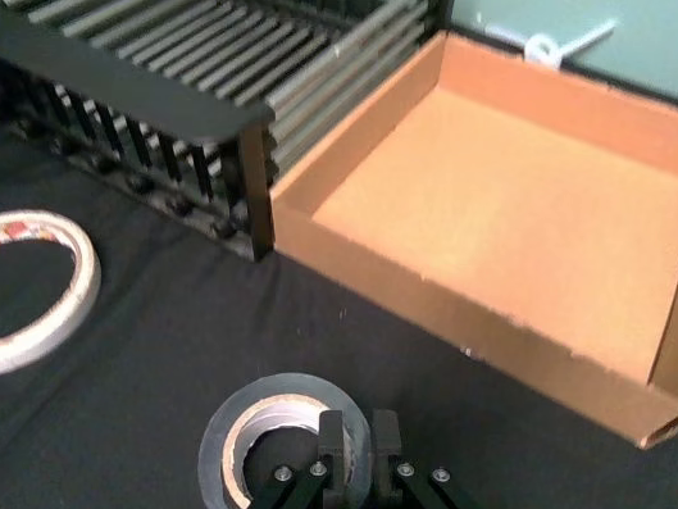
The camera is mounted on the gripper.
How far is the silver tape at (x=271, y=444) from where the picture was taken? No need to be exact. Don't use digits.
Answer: two hundred six millimetres
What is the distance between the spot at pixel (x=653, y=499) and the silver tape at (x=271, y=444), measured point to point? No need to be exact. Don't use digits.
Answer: one hundred fifty-five millimetres
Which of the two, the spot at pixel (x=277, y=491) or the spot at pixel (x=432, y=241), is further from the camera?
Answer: the spot at pixel (x=432, y=241)
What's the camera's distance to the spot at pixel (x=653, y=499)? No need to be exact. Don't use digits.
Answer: one hundred ninety-five millimetres
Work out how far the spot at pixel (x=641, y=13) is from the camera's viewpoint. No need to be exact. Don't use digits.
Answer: three hundred sixty-nine millimetres
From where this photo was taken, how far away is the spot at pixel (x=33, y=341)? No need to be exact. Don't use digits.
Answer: two hundred twenty-six millimetres
